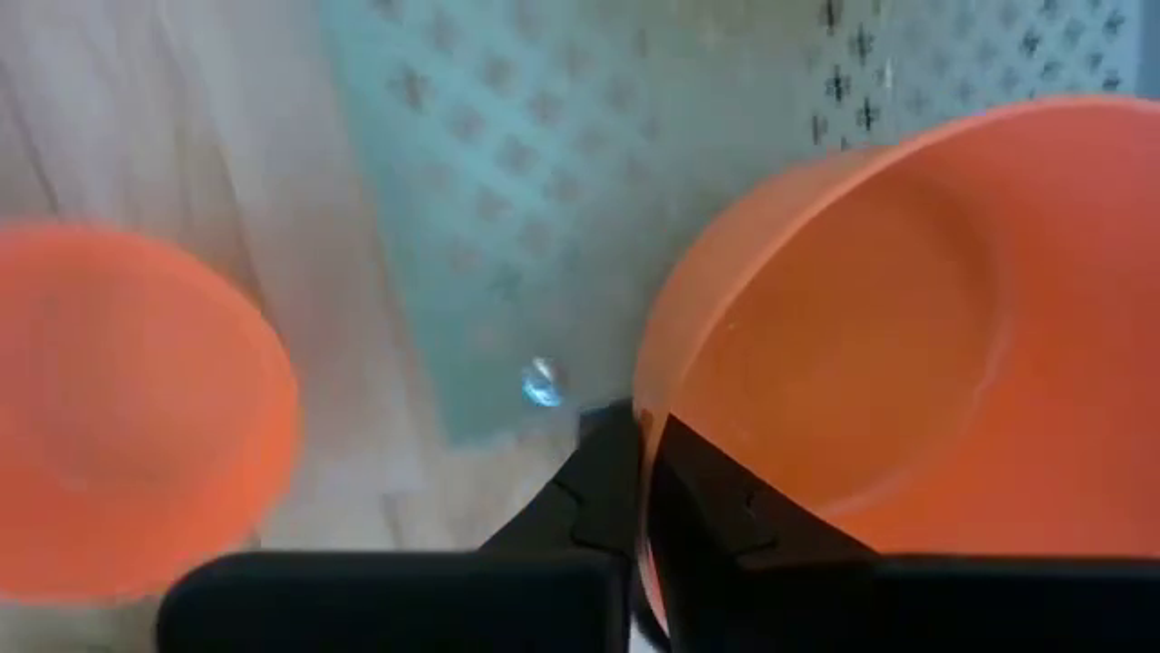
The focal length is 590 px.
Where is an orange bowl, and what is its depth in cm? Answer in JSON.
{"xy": [151, 389], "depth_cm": 21.3}
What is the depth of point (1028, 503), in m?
0.14
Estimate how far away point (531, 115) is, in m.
0.24
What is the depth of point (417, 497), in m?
0.26
